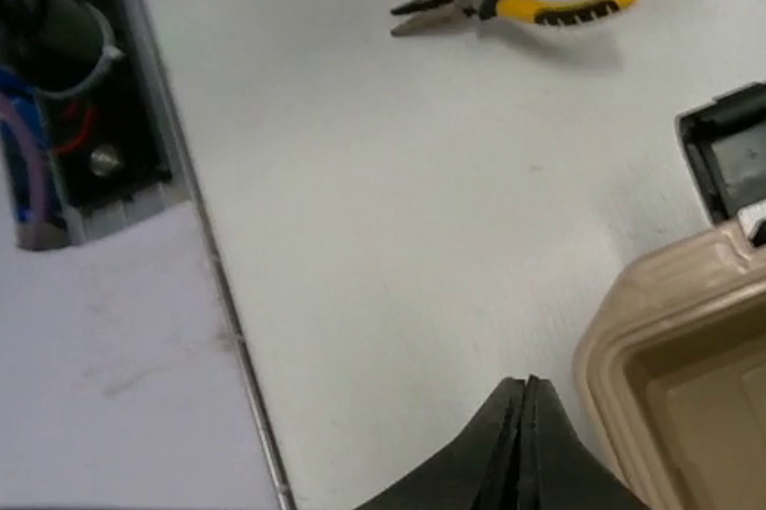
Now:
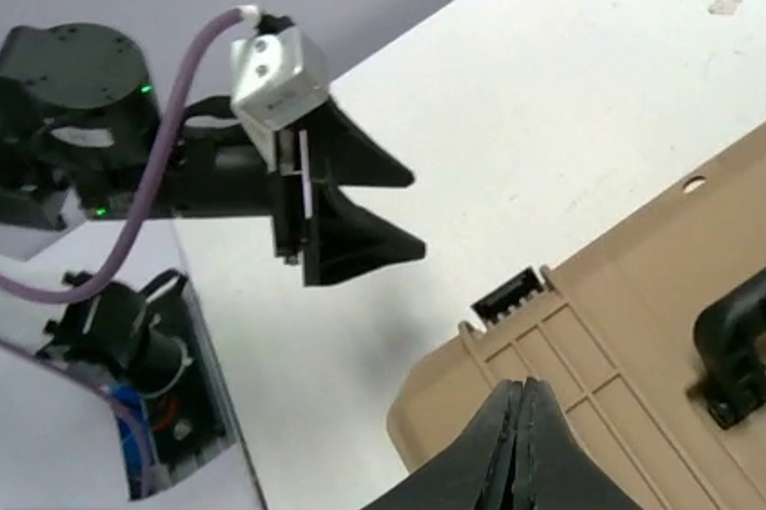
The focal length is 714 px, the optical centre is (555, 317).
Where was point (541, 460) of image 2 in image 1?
on the gripper
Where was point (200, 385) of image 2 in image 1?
[134, 96]
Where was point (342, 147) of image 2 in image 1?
out of view
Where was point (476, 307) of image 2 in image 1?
[690, 122]
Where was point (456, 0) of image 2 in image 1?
out of view
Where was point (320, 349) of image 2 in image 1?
[331, 84]
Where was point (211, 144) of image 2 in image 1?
out of view
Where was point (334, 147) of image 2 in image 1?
out of view
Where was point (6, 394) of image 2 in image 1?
out of view
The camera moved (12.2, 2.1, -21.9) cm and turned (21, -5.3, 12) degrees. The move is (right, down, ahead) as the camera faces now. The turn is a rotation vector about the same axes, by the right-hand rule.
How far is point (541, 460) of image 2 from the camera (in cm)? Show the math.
In image 1: it moves with the camera, so can't triangulate
Estimated depth ≈ 9.9 cm
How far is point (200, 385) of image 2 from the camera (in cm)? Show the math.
In image 1: (134, 96)
Lens distortion: small
With the camera's turn undone = (134, 96) rotated by (-21, 5.3, -12) degrees = (219, 445)
Shift in y = 445 − 385 = 60 px
Pixels from centre = 445 − 317 = 128 px
Depth = (focal length × move down − pixels from centre × move ahead) ÷ shift = (714 × 2.1 − 128 × (-21.9)) ÷ 60 = (1499.4 − (-2803.2)) ÷ 60 = 4302.6 ÷ 60 = 71.7 cm
